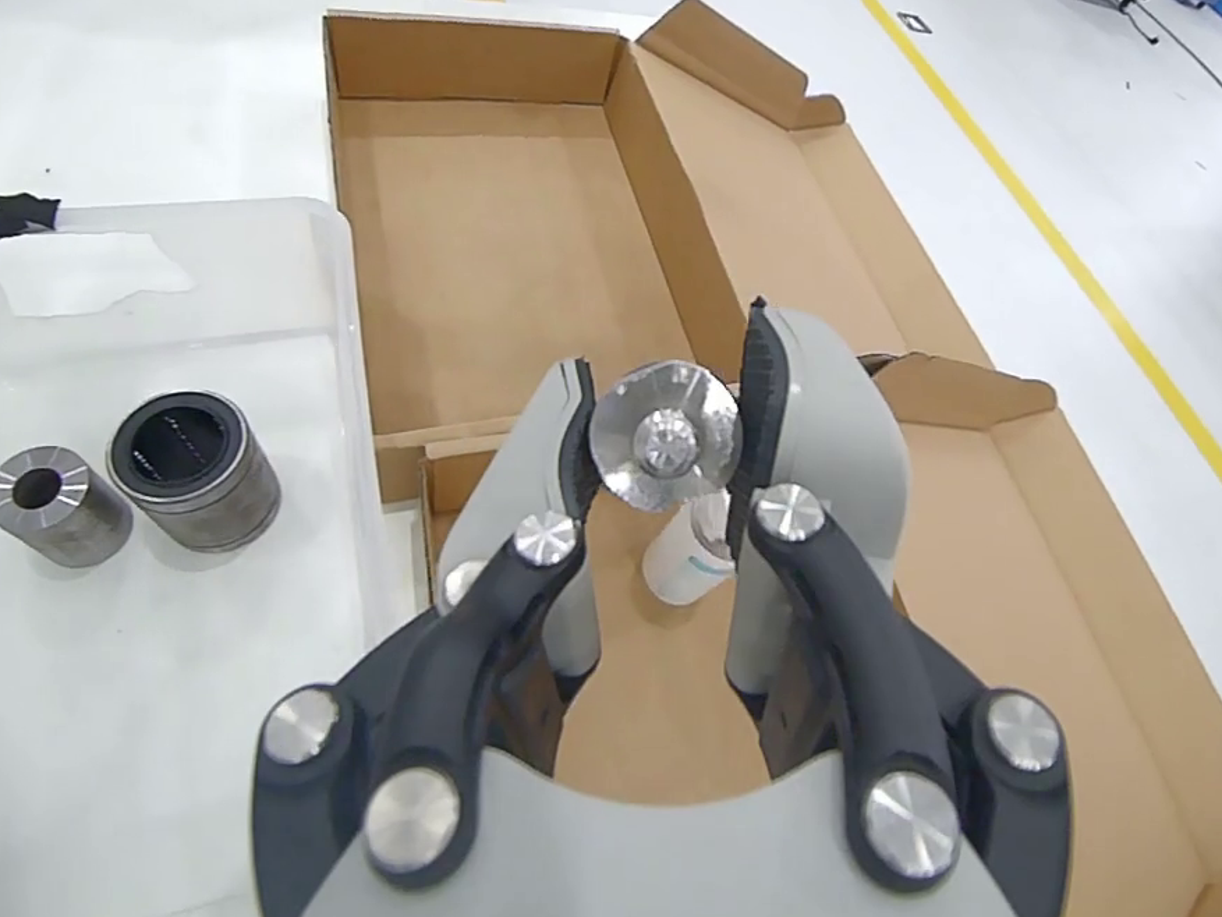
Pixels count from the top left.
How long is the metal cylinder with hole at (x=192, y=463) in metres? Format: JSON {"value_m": 0.077}
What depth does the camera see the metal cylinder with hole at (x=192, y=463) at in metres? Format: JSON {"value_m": 0.308}
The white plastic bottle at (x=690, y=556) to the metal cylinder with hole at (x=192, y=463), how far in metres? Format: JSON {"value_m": 0.238}
